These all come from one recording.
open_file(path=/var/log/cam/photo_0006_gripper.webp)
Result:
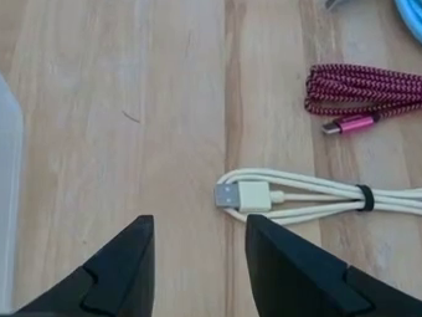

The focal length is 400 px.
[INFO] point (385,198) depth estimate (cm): 21.0
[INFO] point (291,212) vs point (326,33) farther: point (326,33)
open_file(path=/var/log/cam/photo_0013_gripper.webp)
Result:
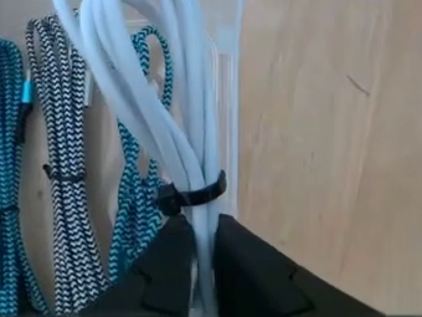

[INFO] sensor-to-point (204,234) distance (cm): 9.6
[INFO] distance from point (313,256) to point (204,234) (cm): 10.2
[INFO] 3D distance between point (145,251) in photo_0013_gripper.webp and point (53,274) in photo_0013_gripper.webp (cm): 11.6
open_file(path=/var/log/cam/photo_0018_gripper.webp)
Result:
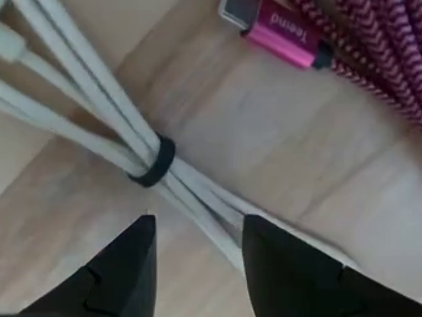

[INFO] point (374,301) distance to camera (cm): 6.5
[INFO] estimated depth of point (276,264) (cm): 8.4
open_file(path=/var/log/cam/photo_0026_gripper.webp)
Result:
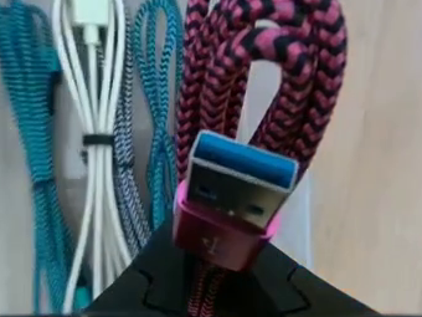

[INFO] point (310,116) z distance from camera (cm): 7.0
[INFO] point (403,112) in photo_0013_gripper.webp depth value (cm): 18.6
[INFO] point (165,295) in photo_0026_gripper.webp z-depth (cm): 6.4
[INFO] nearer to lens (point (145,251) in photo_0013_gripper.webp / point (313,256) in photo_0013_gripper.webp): point (145,251) in photo_0013_gripper.webp
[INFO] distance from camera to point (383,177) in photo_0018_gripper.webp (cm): 12.7
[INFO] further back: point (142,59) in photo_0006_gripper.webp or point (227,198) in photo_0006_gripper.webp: point (142,59) in photo_0006_gripper.webp
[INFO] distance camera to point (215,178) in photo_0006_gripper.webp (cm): 22.0
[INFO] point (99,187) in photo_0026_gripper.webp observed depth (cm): 18.2
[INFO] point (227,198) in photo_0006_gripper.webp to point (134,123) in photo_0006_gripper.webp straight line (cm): 7.2
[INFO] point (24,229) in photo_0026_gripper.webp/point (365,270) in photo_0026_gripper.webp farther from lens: point (365,270) in photo_0026_gripper.webp
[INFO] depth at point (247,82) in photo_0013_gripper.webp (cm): 19.0
